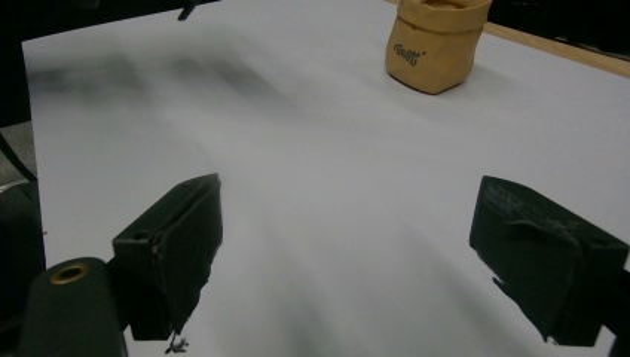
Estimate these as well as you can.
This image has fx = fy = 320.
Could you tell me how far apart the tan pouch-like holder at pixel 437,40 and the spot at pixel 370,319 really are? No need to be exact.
Best guess: 23 cm.
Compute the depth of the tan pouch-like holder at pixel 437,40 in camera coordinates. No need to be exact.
28 cm, roughly.
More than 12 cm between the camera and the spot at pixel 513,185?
No.
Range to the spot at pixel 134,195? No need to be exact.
It's roughly 23 cm from the lens.
